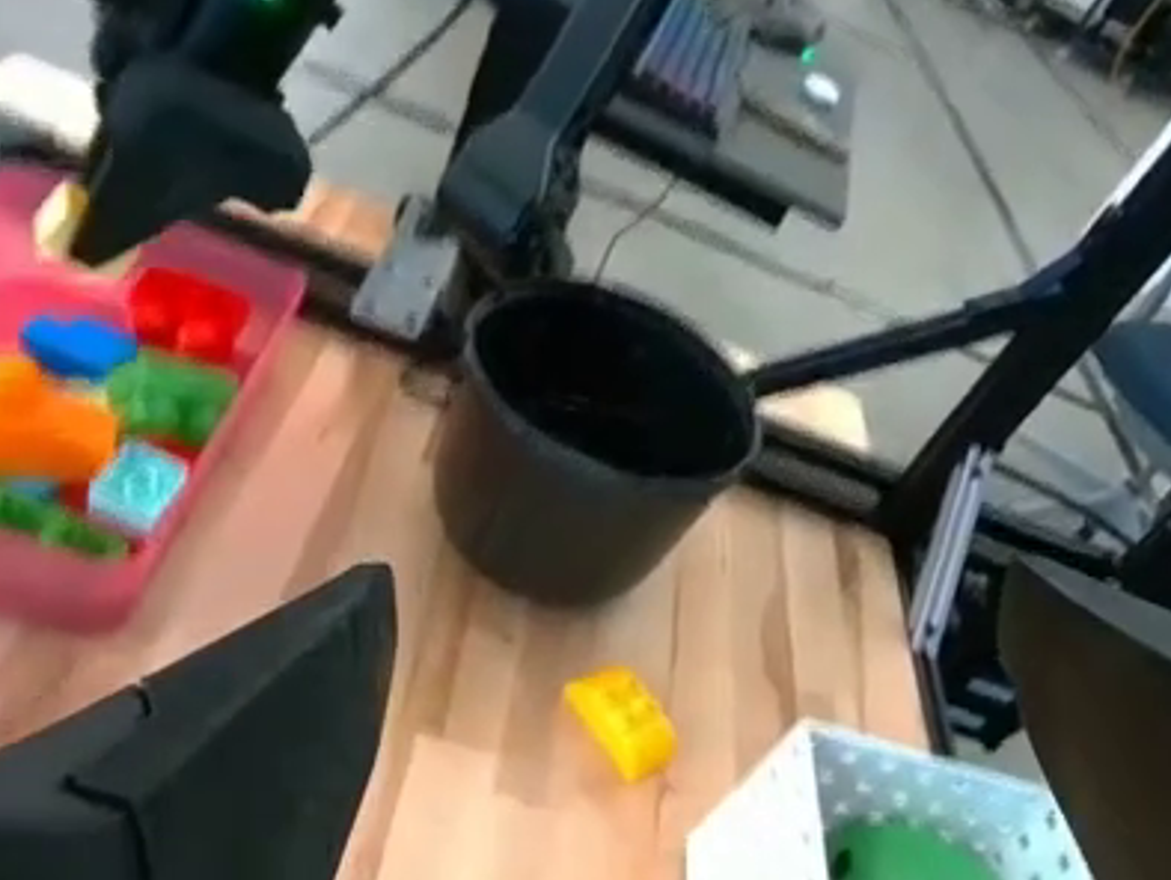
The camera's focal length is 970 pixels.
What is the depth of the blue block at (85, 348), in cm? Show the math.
True size ≈ 5.8 cm
Edges: (21, 344), (133, 352)
Size in the image = sqrt((133 - 21)^2 + (352 - 344)^2) = 112 px
Depth = focal length * true size / size in the image = 970 * 5.8 / 112 = 50.2 cm
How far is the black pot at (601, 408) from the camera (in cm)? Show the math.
True size ≈ 19.3 cm
Edges: (460, 554), (673, 318)
Size in the image = sqrt((673 - 460)^2 + (554 - 318)^2) = 318 px
Depth = focal length * true size / size in the image = 970 * 19.3 / 318 = 58.9 cm
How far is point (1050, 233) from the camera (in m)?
4.148
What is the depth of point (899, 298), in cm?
308.4
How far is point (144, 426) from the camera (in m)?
0.502
